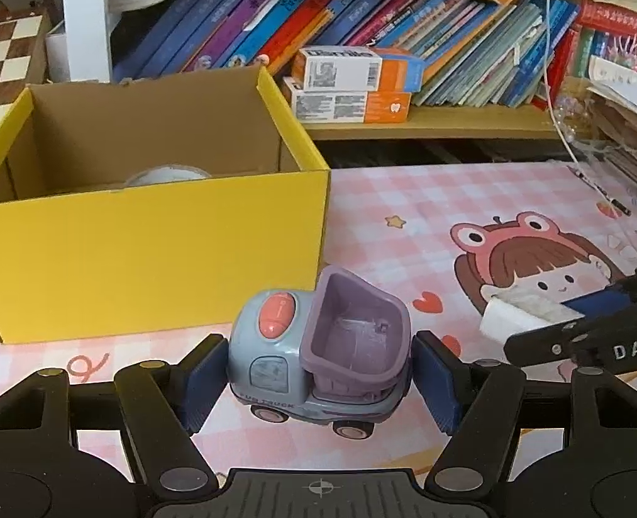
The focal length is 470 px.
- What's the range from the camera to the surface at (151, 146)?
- ~44.1 centimetres
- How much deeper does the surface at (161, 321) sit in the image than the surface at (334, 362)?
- ~18.0 centimetres
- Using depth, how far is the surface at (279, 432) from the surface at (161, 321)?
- ~11.2 centimetres
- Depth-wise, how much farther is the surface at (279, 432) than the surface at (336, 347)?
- ~13.2 centimetres
